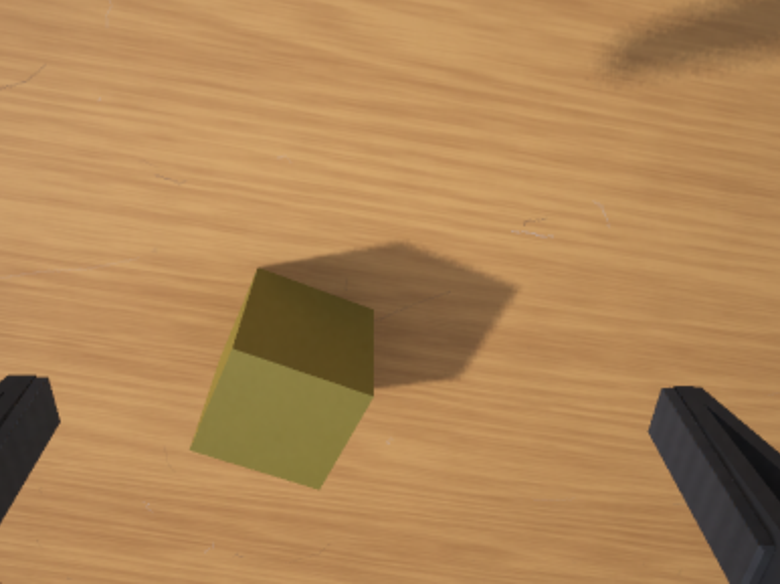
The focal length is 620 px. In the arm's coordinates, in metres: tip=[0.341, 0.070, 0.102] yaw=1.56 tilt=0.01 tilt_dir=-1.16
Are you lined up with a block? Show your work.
Block: pixel (289, 382)
Where the gripper would land: (363, 159)
Offset right in the image ≈ -0.019 m
Offset up in the image ≈ -0.051 m
Image right, in the arm's axes = (cos(yaw), sin(yaw)) = (cos(1.56), sin(1.56)) = (0.011, 1.000)
Image up, in the arm's axes = (-sin(yaw), cos(yaw)) = (-1.000, 0.011)
Move = offset right · image right + offset up · image up = -0.019 · (0.011, 1.000) + (-0.051) · (-1.000, 0.011) = (0.051, -0.020) m
Goal = tip + move = (0.341, 0.070) + (0.051, -0.020) = (0.392, 0.050) m
Distance to move = √(0.051² + (-0.020)²) = 0.055 m
Lined up (within 0.02 m)? 0.055 ≥ 0.02, so no
